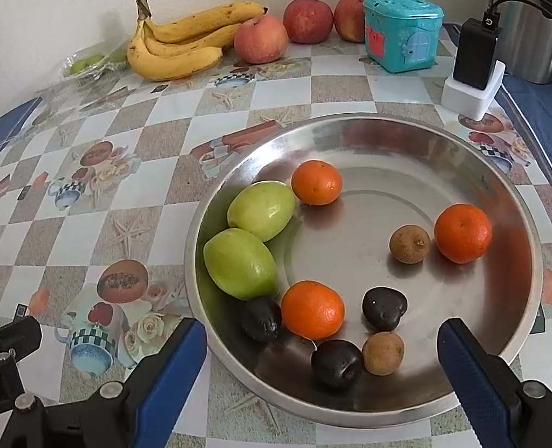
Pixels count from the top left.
Report the depth value at the surface at <515, 268>. Give it in cm. No need to be exact. Answer: Approximately 17 centimeters.
Give the depth of the steel plate seen at <509, 197> relative to the camera. Give it in cm. No need to be exact. Answer: It's roughly 19 centimeters from the lens.
Is the surface at <277, 447> more in the foreground than the surface at <110, 379>? (Y/N) Answer: Y
how far the surface at <515, 268> from the steel plate seen at <509, 197>
Give it in cm. No need to be exact. Answer: 5 centimeters or so.
Identify the one closer to the camera: the surface at <529, 180> or the surface at <332, 412>. Answer: Pretty sure it's the surface at <332, 412>.
Where along the depth axis is the surface at <355, 300>, counting from the camera? Give it in cm. No need to be exact. Answer: Roughly 21 centimeters.
Distance from the surface at <332, 412> to the surface at <277, 447>? Give it in cm. No need to be exact. Answer: Around 5 centimeters.
Depth of the surface at <117, 345> from the viewer? Give it in cm. No need to be exact. Answer: It's about 21 centimeters away.
